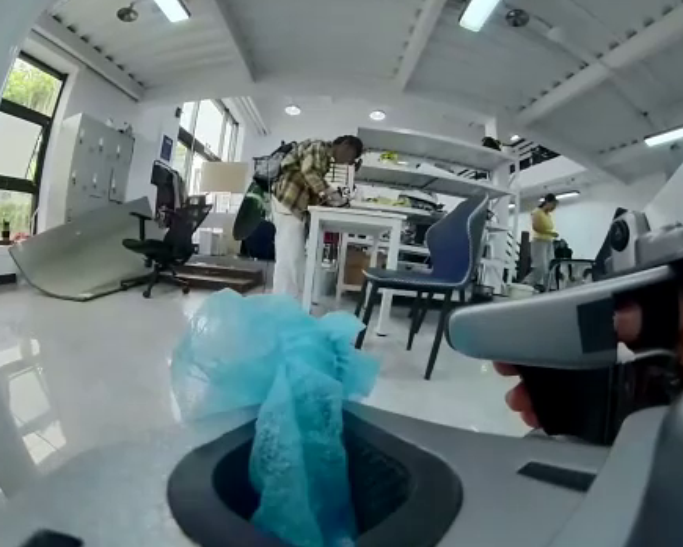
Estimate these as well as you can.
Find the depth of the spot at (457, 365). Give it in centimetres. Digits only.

116.2

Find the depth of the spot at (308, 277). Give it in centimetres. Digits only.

144.7

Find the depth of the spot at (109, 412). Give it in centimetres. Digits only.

41.7

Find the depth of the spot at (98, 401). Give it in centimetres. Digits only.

43.5

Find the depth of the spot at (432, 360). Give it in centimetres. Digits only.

101.4

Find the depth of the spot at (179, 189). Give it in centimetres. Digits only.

341.2

